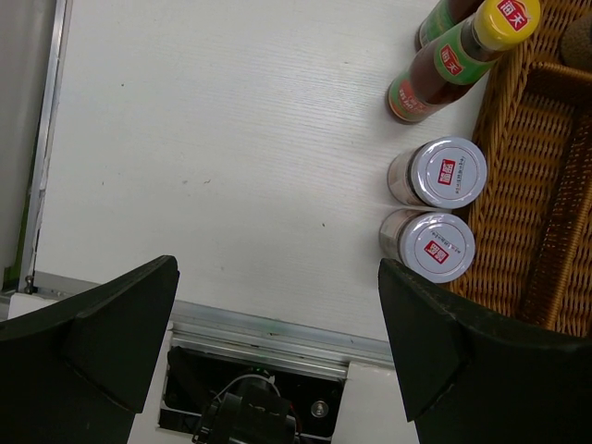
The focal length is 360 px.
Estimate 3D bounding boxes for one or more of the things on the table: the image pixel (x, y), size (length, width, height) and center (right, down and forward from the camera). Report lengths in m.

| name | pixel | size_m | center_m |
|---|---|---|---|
| glass jar with lid | [445, 172] | [0.064, 0.058, 0.094] | [0.127, -0.045, 0.352] |

